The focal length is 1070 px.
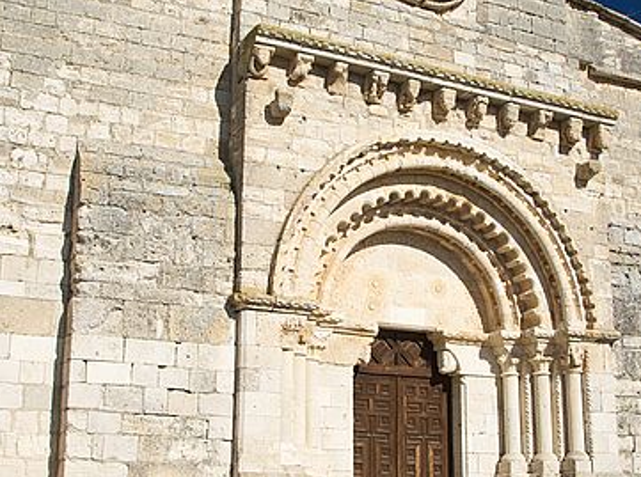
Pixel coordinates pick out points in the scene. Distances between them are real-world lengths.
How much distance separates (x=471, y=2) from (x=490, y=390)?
437 centimetres

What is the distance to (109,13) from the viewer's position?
33.9 ft

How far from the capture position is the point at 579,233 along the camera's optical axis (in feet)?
38.5

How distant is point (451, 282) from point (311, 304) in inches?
86.2

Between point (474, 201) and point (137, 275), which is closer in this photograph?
point (137, 275)

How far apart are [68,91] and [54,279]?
179 cm

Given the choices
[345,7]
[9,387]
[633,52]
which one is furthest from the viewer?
[633,52]

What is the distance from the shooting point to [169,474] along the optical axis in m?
9.26

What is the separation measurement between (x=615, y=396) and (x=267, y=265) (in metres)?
4.25

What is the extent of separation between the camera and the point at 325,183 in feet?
34.2

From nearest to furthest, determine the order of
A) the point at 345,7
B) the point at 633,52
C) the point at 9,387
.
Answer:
the point at 9,387, the point at 345,7, the point at 633,52

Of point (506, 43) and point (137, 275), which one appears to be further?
point (506, 43)

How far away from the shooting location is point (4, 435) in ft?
29.5

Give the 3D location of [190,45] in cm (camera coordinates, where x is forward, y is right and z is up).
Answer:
(1062, -127, 191)

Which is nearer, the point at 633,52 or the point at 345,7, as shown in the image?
the point at 345,7

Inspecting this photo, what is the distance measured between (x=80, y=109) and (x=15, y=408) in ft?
9.26

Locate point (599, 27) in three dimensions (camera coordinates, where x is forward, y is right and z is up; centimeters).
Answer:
(1321, 344, 261)

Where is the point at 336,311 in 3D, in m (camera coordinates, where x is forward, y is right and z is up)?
(10.74, 0.16, -0.73)

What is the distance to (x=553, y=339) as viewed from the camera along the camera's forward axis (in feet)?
37.4

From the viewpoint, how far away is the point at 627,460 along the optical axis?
11.5 metres

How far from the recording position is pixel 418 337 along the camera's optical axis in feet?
37.7

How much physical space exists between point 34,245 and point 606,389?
241 inches

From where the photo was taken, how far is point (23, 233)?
31.1ft
